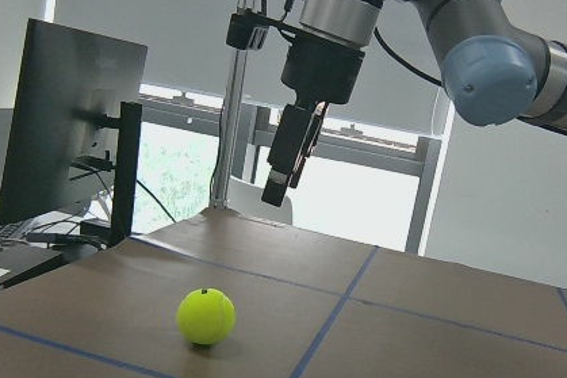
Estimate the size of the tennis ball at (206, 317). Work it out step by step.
Actual size ≈ 6.8 cm
Endpoints: (176, 317), (234, 317)
Size in pixels = 234 - 176 = 58 px
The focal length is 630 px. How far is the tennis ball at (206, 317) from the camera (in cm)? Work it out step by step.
Distance = focal length * actual size / size in pixels = 630 * 6.8 / 58 = 73.9 cm
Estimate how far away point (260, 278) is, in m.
1.036
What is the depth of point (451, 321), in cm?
100.6
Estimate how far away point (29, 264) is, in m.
1.010
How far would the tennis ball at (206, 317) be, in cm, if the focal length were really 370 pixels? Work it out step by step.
Distance = focal length * actual size / size in pixels = 370 * 6.8 / 58 = 43.4 cm
